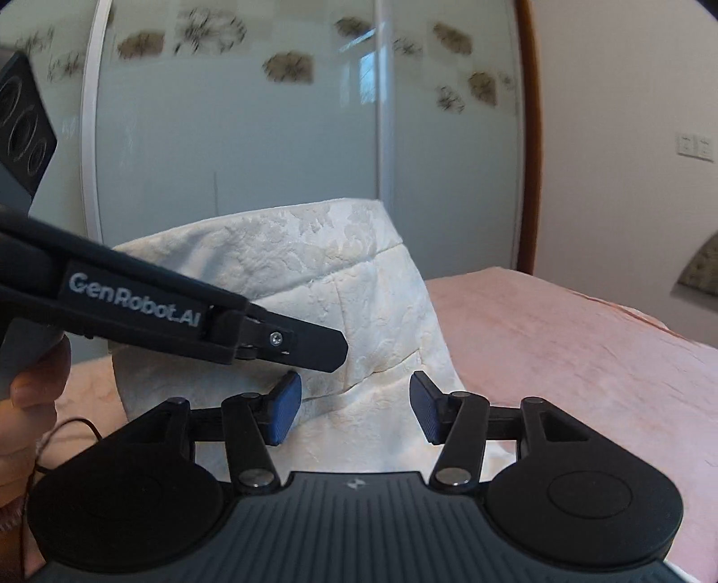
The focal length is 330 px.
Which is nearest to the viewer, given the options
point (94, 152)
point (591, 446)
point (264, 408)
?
point (591, 446)

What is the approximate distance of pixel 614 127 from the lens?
935 mm

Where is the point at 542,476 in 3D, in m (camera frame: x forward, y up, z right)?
(0.052, -0.034, 0.036)

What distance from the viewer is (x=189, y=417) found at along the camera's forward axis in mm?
81

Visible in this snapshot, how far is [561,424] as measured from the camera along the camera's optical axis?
0.239 ft

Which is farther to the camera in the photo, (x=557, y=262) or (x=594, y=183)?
(x=557, y=262)

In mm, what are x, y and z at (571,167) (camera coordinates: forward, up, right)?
(1172, 589, 945)

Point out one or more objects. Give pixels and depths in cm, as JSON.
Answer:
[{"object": "frosted sliding door", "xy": [234, 148], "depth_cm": 69.9}]

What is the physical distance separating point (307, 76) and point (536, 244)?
125.1 cm

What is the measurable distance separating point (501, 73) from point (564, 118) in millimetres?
346

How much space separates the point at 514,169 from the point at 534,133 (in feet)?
0.718

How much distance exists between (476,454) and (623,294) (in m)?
1.486

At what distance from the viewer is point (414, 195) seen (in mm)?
1037

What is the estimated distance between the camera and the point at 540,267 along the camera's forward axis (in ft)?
4.723

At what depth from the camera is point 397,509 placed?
0.049 m

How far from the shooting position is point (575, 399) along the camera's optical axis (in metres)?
0.307

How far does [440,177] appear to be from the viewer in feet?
3.546

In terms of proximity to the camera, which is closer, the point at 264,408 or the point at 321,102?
the point at 264,408
